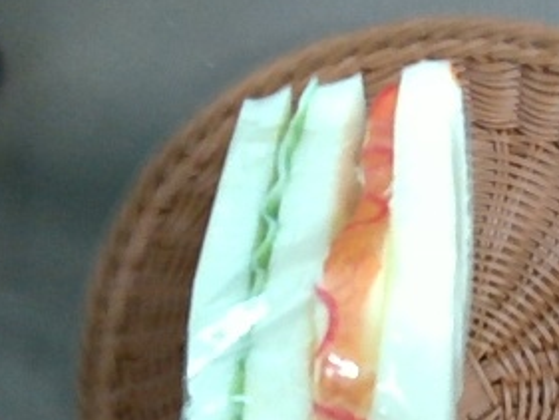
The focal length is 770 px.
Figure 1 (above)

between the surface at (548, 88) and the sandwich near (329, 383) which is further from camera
surface at (548, 88)
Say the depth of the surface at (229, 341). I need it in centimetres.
14.0
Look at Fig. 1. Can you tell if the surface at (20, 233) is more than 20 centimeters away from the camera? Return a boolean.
True
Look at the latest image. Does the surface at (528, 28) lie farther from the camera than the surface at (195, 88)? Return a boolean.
False
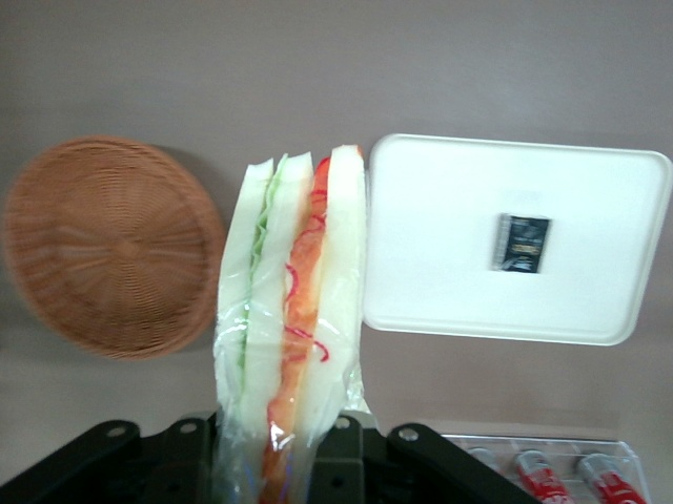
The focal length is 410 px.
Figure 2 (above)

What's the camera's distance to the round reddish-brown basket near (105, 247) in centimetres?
55.8
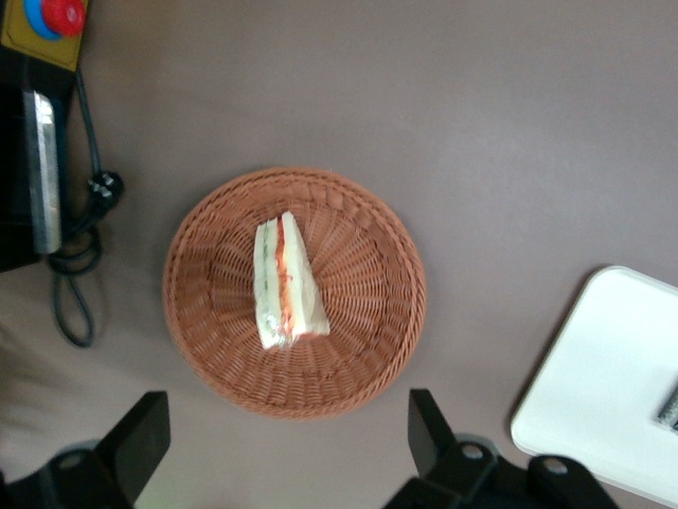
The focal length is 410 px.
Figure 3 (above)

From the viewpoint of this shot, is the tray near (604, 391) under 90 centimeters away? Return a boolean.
True
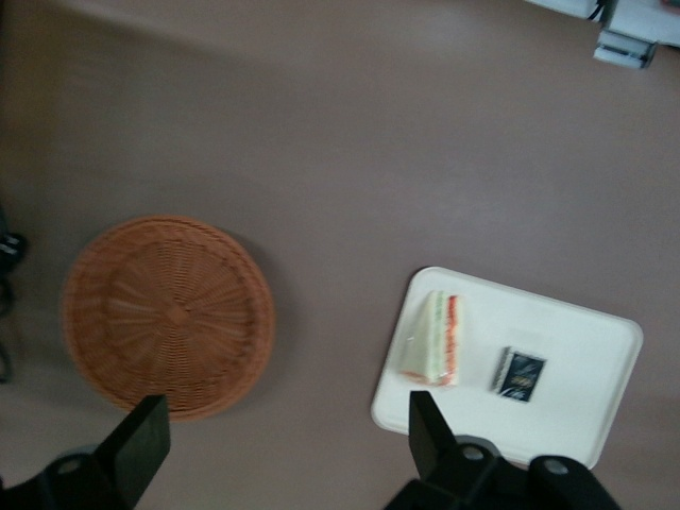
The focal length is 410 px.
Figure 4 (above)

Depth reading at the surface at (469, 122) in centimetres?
59.8
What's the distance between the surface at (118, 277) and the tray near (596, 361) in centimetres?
73.6
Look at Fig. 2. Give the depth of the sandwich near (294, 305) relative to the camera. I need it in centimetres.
13.2
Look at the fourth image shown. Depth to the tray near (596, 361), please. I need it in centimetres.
64.0
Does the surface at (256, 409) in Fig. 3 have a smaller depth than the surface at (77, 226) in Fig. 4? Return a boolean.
True
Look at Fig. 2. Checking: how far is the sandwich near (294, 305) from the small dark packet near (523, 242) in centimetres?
47.9
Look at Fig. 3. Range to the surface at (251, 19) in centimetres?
44.9
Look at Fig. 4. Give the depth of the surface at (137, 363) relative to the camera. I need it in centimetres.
61.3
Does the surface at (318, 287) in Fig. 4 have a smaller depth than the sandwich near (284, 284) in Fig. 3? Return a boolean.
False
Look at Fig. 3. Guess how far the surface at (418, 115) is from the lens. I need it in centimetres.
46.4
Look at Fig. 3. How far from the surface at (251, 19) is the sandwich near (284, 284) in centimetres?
29.4
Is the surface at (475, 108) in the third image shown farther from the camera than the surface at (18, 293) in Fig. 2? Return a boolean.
False
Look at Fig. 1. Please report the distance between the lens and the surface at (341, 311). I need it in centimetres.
13.4
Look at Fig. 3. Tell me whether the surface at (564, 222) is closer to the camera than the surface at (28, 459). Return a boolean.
True
